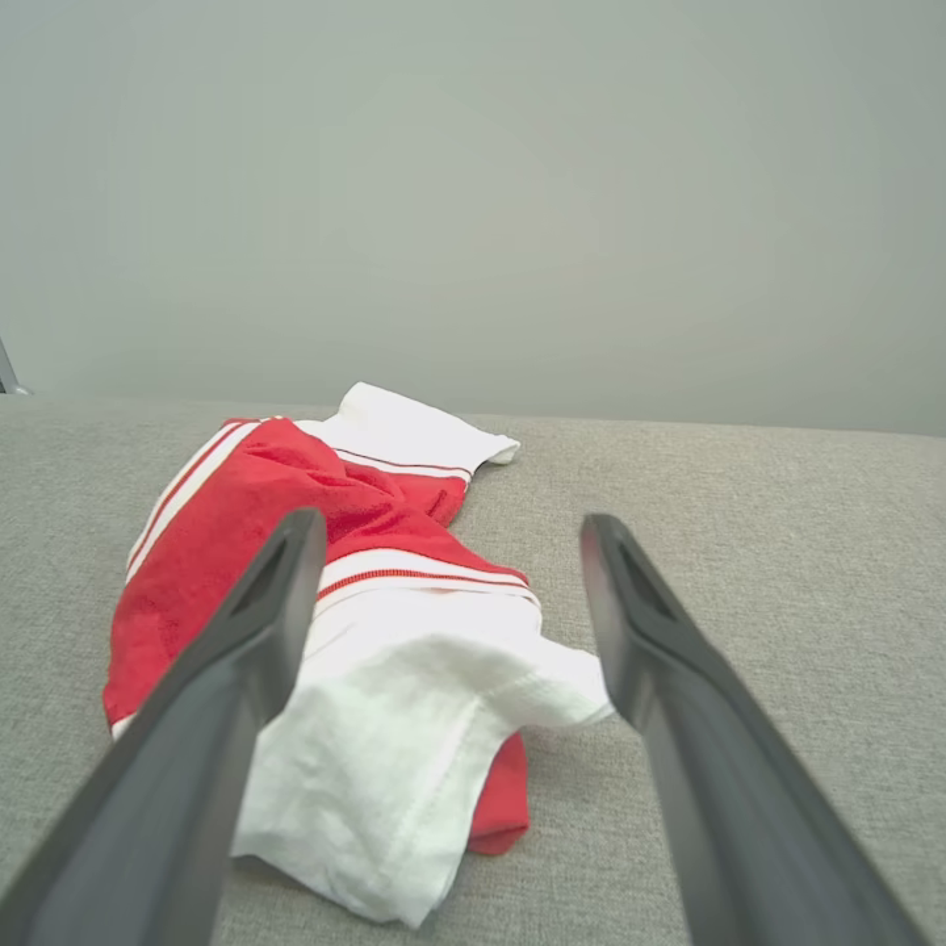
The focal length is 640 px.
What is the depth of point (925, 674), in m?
0.25
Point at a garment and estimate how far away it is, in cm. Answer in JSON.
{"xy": [386, 770], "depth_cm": 17.6}
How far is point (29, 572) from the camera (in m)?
0.31
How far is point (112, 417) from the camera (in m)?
0.48
